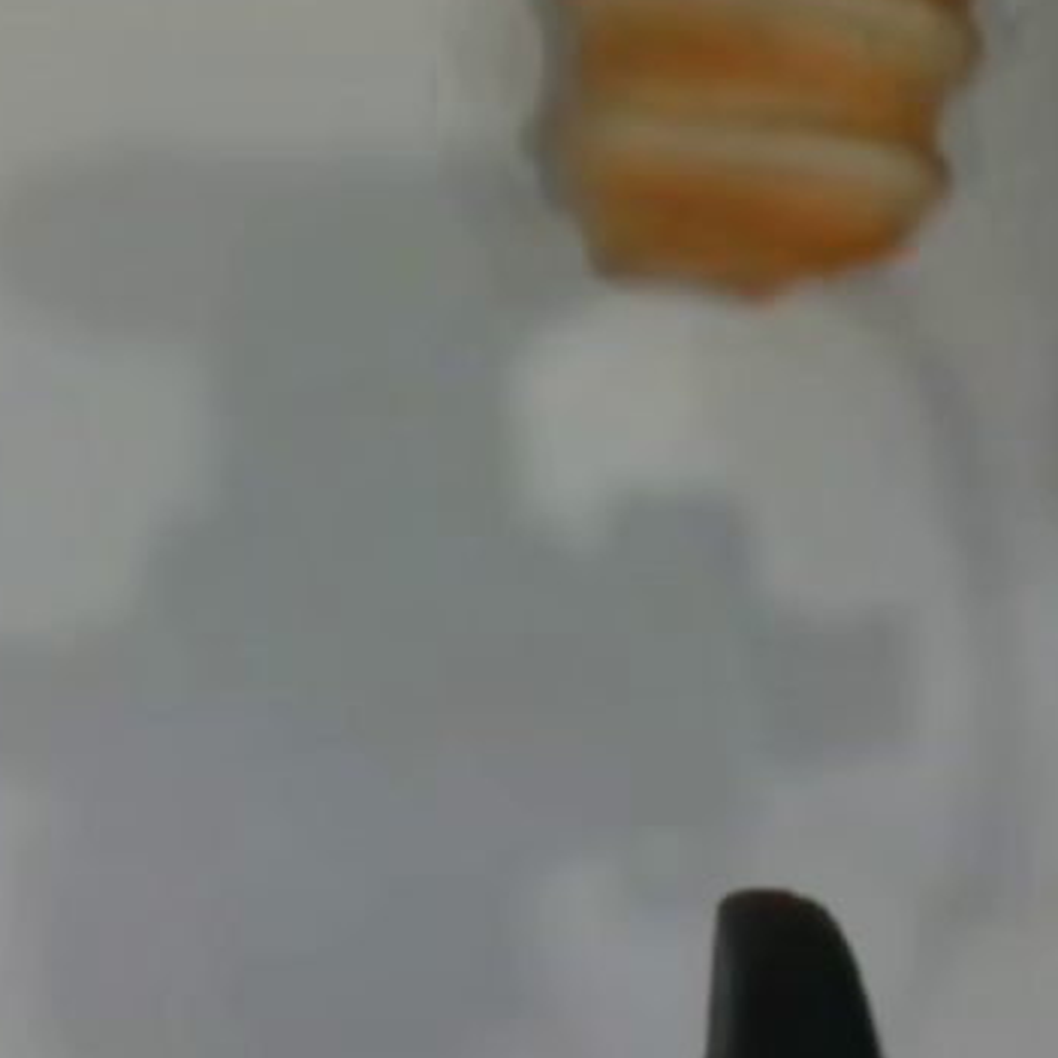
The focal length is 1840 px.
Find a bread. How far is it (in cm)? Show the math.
Position in the image: (776, 40)
Endpoints: (571, 78), (963, 78)
Size in the image = 963 − 571 = 392 px
Real size ≈ 5.8 cm
Depth = focal length × real size ÷ size in the image = 1840 × 5.8 ÷ 392 = 27.2 cm
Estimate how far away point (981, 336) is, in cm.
31.4
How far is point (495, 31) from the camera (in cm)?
30.5
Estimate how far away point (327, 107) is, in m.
0.305
